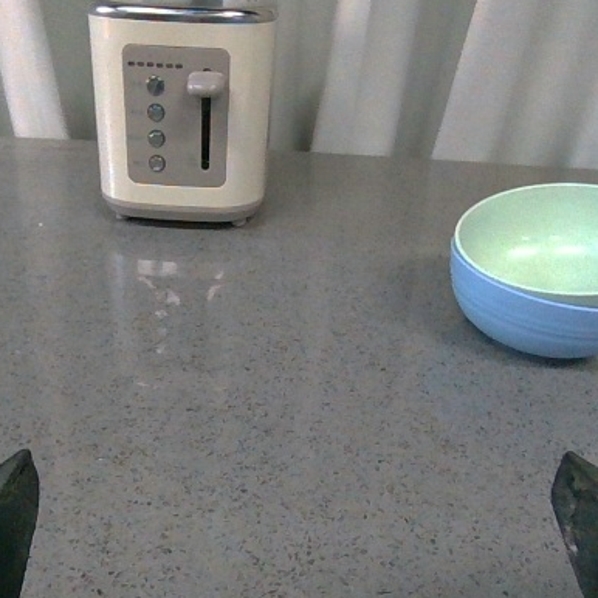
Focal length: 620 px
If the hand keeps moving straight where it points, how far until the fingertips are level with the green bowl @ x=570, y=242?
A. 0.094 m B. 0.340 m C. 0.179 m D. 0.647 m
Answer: B. 0.340 m
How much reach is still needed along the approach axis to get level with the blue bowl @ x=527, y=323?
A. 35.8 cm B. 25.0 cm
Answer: B. 25.0 cm
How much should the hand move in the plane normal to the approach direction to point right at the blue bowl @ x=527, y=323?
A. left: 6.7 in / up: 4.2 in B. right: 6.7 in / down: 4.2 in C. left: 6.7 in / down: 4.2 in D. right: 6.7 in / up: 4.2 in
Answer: B. right: 6.7 in / down: 4.2 in
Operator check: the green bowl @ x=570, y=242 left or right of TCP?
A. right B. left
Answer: A. right
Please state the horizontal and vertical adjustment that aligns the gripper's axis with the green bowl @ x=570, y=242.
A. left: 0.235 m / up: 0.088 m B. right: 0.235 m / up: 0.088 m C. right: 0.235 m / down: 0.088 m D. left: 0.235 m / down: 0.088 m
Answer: C. right: 0.235 m / down: 0.088 m
